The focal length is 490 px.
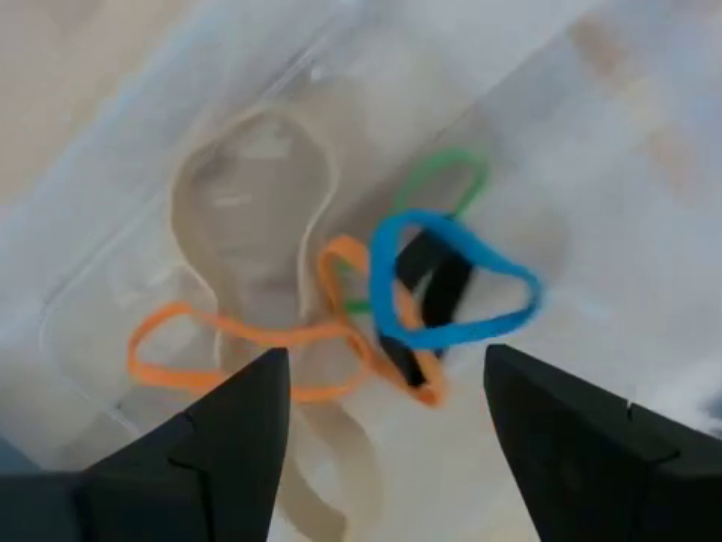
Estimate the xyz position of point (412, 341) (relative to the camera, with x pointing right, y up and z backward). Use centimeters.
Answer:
(1.6, -2.2, -15.5)

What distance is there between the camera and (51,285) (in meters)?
0.165

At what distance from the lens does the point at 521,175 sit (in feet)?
0.551

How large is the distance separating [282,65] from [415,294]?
0.271ft

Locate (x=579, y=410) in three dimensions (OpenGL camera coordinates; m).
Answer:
(0.032, -0.021, -0.073)

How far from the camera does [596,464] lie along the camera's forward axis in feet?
0.225

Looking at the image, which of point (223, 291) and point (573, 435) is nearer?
point (573, 435)

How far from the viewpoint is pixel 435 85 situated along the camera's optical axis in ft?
0.512

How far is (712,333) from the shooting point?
195 millimetres

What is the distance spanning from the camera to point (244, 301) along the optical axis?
174mm

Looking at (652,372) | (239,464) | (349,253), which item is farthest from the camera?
(652,372)

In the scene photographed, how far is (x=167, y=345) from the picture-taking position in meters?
0.176

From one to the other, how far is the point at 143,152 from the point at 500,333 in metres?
0.137

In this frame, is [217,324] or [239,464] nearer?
[239,464]

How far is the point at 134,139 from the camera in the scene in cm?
15.2

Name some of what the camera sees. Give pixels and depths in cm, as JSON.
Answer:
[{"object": "bin", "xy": [81, 226], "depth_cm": 15.9}]

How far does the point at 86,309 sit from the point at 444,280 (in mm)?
126

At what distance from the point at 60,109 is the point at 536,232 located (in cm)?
16.2
